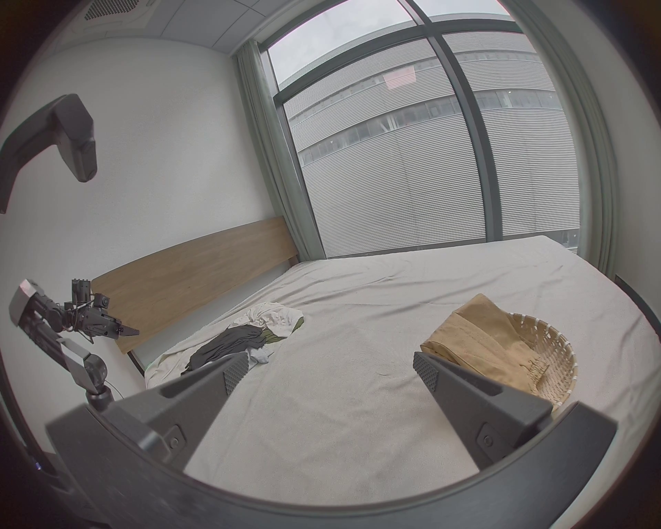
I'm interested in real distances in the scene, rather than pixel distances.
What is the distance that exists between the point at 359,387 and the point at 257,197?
1.57m

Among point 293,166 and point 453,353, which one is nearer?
point 453,353

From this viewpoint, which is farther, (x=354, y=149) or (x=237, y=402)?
(x=354, y=149)

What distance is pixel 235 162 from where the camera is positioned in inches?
49.91

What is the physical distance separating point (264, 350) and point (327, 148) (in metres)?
1.50

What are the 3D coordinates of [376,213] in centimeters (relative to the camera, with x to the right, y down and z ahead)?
(37.1, -40.4, 134.0)

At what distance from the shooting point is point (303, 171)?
1.51 meters

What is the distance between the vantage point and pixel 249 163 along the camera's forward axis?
1384mm

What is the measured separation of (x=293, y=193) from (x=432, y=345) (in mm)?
1448

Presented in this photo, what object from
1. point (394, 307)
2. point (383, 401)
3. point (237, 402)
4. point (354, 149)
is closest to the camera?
point (383, 401)

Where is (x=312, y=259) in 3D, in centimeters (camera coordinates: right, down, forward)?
(-15.2, -5.2, 163.1)

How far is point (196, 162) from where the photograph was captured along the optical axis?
0.99 metres

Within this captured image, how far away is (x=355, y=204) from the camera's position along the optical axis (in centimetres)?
140.0

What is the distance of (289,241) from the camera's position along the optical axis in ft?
5.29

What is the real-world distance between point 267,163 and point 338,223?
842 mm

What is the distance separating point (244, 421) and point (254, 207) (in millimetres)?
1476

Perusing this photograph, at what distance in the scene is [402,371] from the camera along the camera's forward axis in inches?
14.37

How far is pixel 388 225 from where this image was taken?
52.27 inches

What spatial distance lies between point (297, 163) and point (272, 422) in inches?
67.55

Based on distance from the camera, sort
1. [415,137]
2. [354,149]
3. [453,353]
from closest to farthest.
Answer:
[453,353]
[415,137]
[354,149]

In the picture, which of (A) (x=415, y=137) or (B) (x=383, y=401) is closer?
(B) (x=383, y=401)

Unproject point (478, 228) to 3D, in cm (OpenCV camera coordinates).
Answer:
(104.7, -26.0, 101.9)

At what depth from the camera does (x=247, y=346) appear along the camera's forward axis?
572mm
